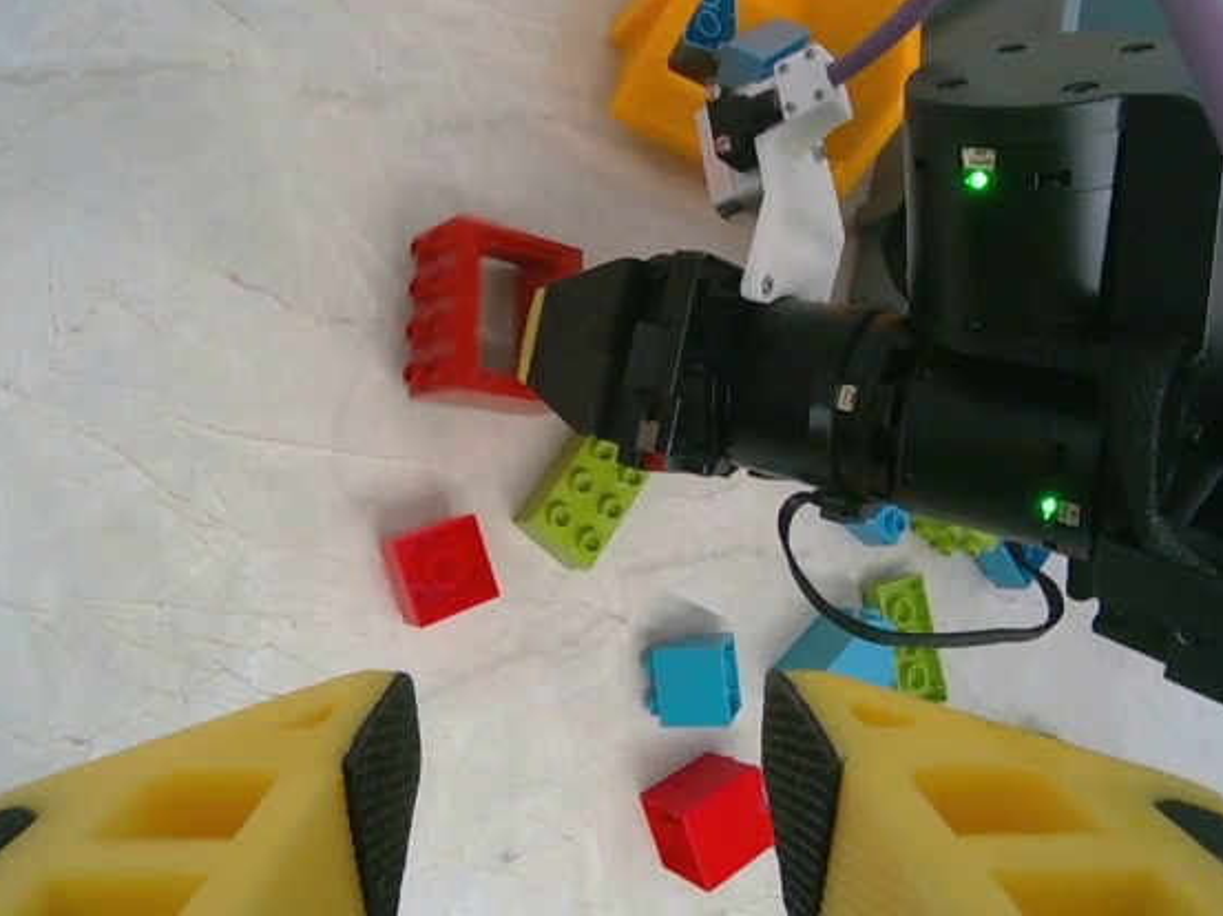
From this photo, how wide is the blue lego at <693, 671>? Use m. Around 0.035 meters.
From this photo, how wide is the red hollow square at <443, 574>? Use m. Around 0.034 meters.
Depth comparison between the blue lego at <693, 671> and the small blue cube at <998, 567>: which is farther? The small blue cube.
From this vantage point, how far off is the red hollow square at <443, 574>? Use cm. Around 30.6 centimeters.
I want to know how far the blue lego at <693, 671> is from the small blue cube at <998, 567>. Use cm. Around 20.4 centimeters.
